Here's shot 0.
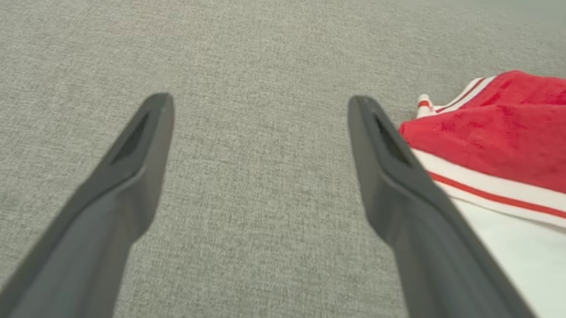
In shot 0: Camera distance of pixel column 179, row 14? ~293 mm
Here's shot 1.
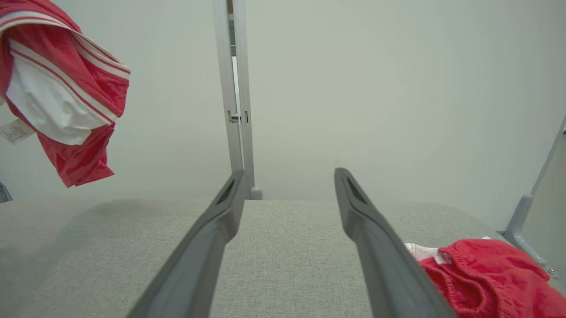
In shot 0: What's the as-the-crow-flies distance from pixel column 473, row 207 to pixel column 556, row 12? ~691 mm
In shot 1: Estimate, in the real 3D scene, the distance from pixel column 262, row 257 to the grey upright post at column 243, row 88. ~486 mm
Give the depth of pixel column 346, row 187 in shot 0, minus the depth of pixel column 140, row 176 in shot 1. -538 mm
